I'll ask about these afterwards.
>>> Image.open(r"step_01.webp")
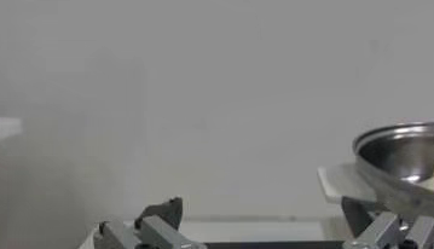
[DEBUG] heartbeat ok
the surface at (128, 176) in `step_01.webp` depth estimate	742 mm
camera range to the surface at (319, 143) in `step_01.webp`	698 mm
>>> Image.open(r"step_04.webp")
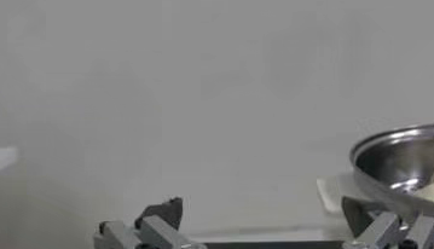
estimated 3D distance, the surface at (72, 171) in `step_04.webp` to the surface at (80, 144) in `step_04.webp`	53 mm
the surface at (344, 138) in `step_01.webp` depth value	692 mm
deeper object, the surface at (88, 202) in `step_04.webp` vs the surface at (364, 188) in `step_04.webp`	the surface at (88, 202) in `step_04.webp`
